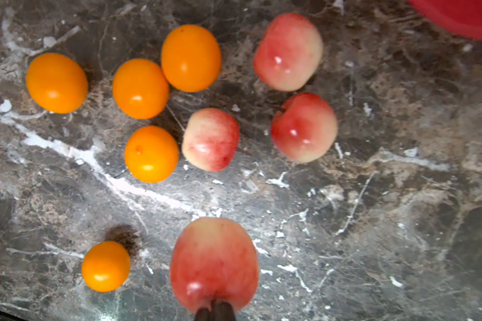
[request] How about the glossy pink-red fruit at column 214, row 264, does it exceed 6 cm across? True or false?
[reply] False
[request] Find the distance between the orange at column 56, row 78 and the camera. (Unit: cm)
[reply] 15.7 cm
